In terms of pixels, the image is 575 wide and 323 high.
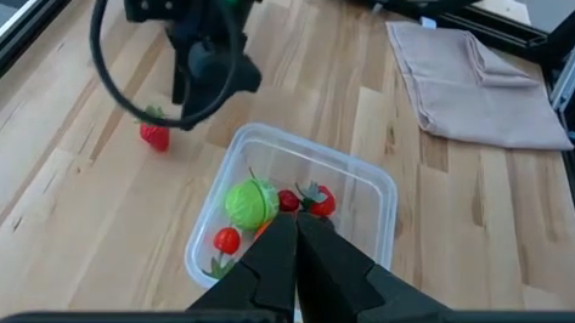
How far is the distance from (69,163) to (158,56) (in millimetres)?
181

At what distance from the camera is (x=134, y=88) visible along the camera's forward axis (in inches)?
17.91

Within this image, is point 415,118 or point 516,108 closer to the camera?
point 415,118

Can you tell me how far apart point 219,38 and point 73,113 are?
20.2 cm

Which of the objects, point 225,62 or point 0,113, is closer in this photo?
point 225,62

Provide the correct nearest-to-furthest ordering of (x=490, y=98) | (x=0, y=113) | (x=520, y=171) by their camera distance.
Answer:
(x=0, y=113) < (x=520, y=171) < (x=490, y=98)

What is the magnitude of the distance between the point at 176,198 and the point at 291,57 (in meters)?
0.270

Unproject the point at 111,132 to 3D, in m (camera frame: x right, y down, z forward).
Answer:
(-0.191, -0.031, 0.415)

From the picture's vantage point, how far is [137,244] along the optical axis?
361mm

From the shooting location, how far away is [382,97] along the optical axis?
560 millimetres

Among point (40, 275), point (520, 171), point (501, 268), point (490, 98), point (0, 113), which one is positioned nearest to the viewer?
point (40, 275)

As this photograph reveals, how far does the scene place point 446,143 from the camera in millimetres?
543

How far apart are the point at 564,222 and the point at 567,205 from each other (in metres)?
0.031

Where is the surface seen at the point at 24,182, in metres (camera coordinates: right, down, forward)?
(-0.252, 0.020, 0.361)

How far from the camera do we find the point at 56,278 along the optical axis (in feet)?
1.070

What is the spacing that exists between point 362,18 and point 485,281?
0.431 m

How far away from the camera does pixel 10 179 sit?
35.9cm

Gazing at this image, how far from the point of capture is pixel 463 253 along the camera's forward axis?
45.4 centimetres

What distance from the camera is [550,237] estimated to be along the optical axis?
50.2 centimetres

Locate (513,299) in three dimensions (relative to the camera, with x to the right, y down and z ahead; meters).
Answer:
(0.247, 0.151, 0.440)

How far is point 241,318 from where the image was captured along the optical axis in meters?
0.033

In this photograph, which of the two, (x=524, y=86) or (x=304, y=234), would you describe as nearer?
(x=304, y=234)

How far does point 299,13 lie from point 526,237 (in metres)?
0.439
